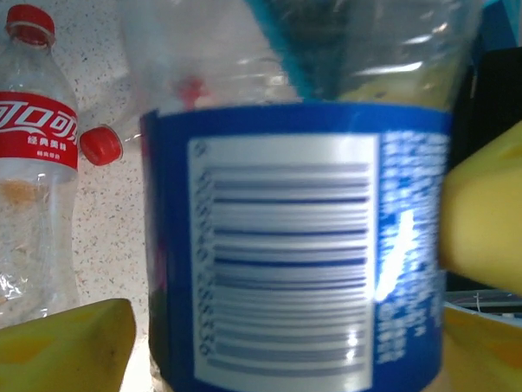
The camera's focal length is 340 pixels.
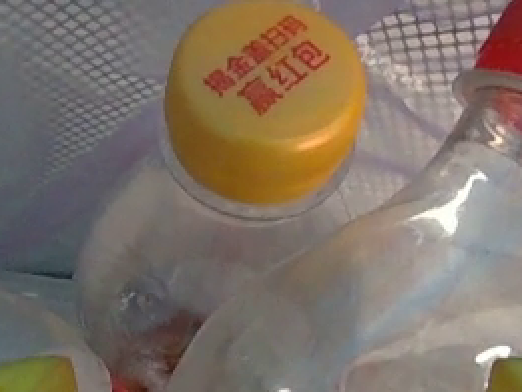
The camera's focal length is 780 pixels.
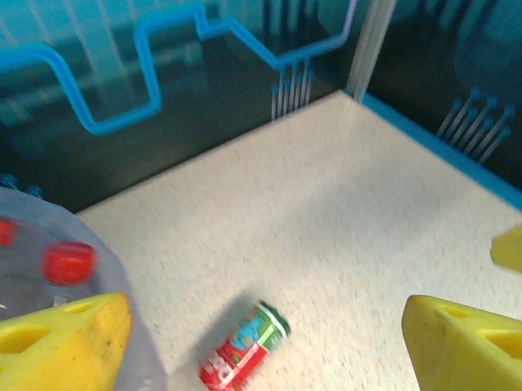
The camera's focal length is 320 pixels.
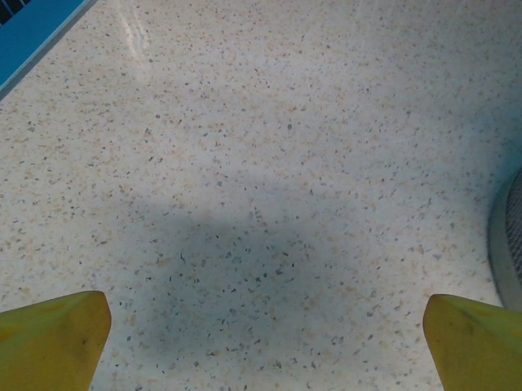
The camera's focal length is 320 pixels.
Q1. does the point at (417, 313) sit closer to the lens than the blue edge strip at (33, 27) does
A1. Yes

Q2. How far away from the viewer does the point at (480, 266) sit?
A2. It's 7.2 inches away.

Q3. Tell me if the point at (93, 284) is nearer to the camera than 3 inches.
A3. No

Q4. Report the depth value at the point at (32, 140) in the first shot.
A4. Roughly 8.3 inches from the viewpoint.

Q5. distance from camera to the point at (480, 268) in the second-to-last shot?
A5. Roughly 21.5 inches from the viewpoint.

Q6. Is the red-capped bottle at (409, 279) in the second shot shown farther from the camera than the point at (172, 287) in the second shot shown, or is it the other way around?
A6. Looks like the point at (172, 287) in the second shot shown.

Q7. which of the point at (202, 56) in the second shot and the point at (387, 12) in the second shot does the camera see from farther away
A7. My answer is the point at (387, 12) in the second shot.

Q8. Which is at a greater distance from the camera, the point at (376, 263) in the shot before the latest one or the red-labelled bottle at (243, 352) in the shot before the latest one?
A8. The point at (376, 263) in the shot before the latest one.

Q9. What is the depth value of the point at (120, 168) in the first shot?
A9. Estimated at 12.4 inches.

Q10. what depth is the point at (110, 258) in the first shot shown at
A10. Around 11.4 inches.

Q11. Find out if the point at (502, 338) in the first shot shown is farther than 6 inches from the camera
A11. No

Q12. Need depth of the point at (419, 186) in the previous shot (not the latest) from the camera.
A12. It's about 26.0 inches away.

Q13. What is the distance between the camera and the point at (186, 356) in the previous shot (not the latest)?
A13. Close to 17.5 inches.

